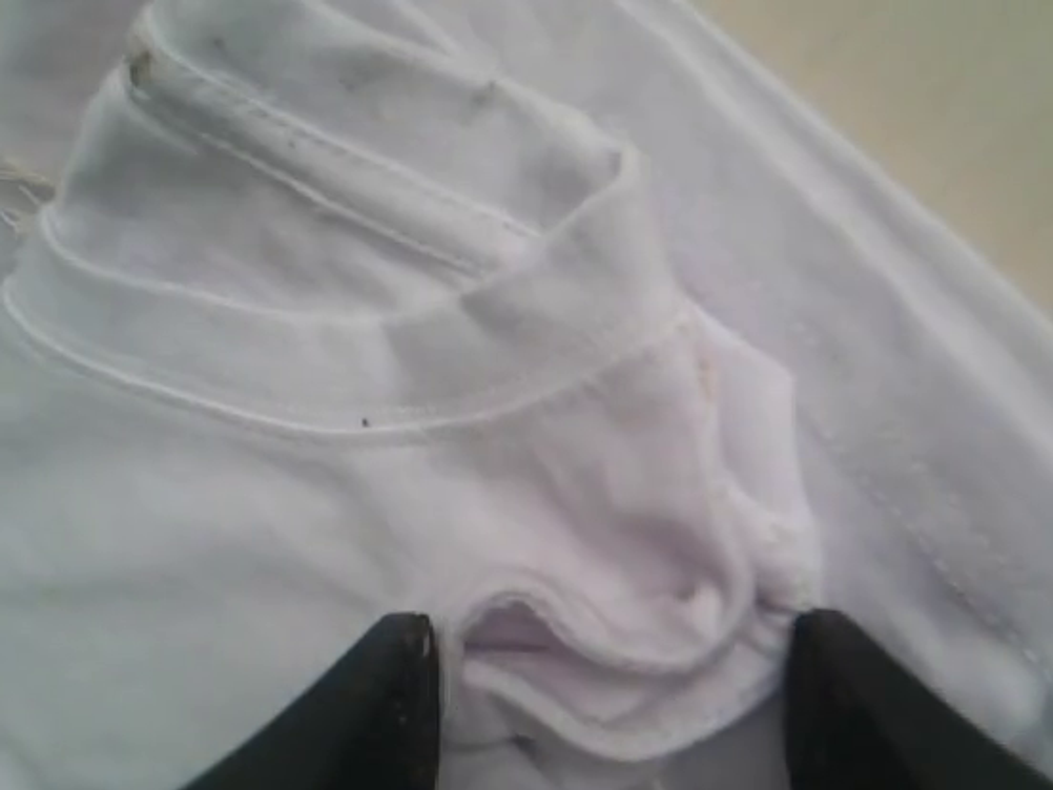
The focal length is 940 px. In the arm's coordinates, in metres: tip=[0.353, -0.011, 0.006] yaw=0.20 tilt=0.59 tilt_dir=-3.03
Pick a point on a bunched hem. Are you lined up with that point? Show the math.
Bunched hem: at (630, 640)
Where the gripper would land: (620, 687)
Error right in the image ≈ 0.000 m
Error up in the image ≈ 0.007 m
Image right, in the arm's axes = (cos(yaw), sin(yaw)) = (cos(0.20), sin(0.20)) = (0.980, 0.199)
Image up, in the arm's axes = (-sin(yaw), cos(yaw)) = (-0.199, 0.980)
Move = error right · image right + error up · image up = 0.000 · (0.980, 0.199) + 0.007 · (-0.199, 0.980) = (-0.001, 0.007) m
Goal = tip + move = (0.353, -0.011) + (-0.001, 0.007) = (0.352, -0.004) m
Length of the move = √((-0.001)² + 0.007²) = 0.007 m
Lined up (within 0.02 m)? 0.007 < 0.02, so yes
